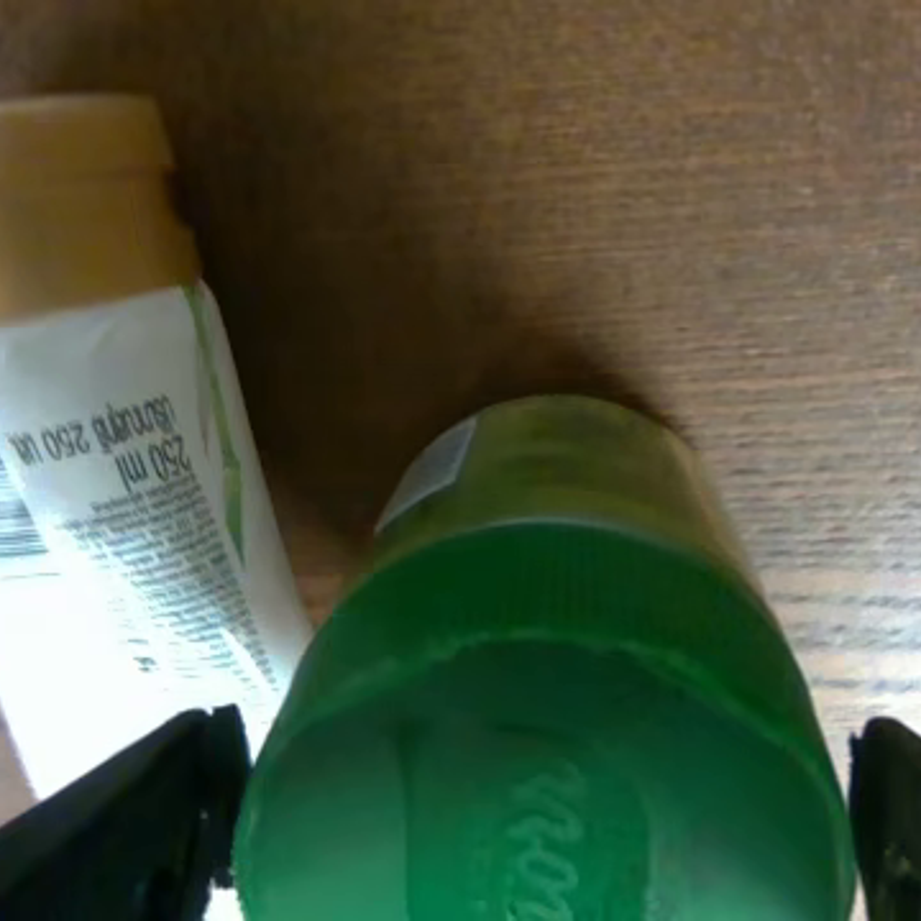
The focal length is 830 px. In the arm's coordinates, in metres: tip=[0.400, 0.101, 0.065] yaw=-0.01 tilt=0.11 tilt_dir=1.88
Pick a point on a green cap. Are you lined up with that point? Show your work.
Green cap: at (538, 692)
Where the gripper would land: (528, 762)
Gap right in the picture ≈ 0.002 m
Gap up in the picture ≈ 0.017 m
Picture right, in the arm's axes = (cos(yaw), sin(yaw)) = (cos(-0.01), sin(-0.01)) = (1.000, -0.010)
Picture up, in the arm's axes = (-sin(yaw), cos(yaw)) = (0.010, 1.000)
Move = gap right × picture right + gap up × picture up = 0.002 × (1.000, -0.010) + 0.017 × (0.010, 1.000) = (0.002, 0.017) m
New position = tip + move = (0.400, 0.101) + (0.002, 0.017) = (0.402, 0.118) m
Distance to move = √(0.002² + 0.017²) = 0.017 m
Lined up (within 0.02 m)? 0.017 < 0.02, so yes
